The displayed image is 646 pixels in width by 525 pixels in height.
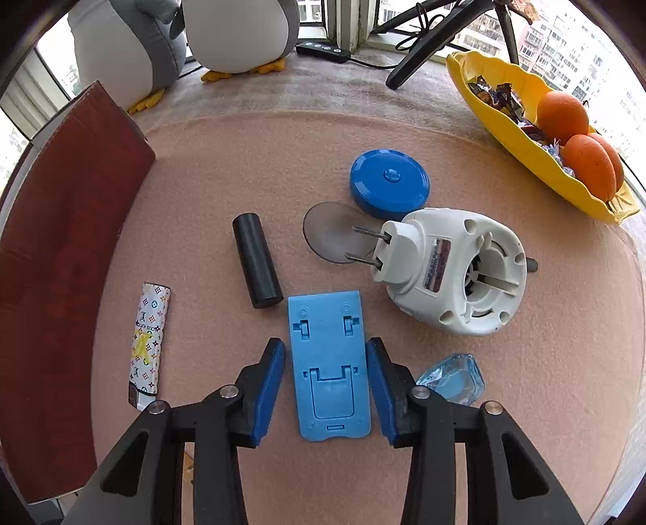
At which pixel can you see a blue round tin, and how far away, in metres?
(389, 184), 0.135 metres

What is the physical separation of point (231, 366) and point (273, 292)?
49 millimetres

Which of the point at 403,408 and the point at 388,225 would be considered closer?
the point at 403,408

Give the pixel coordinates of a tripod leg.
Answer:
[424,53]

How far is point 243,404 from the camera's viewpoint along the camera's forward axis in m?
0.069

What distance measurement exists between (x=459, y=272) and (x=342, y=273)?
2.62 inches

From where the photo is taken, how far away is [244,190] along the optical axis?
0.153 meters

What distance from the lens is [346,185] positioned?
0.497 ft

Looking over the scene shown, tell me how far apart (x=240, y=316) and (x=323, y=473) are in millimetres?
101

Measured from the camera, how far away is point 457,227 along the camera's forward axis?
0.081 m

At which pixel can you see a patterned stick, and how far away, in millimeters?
(147,343), 118 millimeters

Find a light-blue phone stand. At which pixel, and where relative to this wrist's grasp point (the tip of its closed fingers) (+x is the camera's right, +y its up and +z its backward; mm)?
(329, 363), offset (1, -5, 11)

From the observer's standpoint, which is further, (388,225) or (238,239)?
(238,239)

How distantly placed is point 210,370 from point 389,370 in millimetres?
97

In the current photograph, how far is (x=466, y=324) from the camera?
0.088m

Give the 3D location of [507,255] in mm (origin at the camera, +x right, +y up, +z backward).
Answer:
(81, 11, -89)

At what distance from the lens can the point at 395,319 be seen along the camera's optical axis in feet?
0.422

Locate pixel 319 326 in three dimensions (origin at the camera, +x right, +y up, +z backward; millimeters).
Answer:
(-2, -23, -122)

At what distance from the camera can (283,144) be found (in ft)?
0.536

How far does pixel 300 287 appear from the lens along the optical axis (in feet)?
0.442

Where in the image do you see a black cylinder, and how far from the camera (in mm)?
(256, 260), 124 mm

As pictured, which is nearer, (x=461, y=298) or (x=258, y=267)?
(x=461, y=298)

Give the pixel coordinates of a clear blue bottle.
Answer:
(451,377)
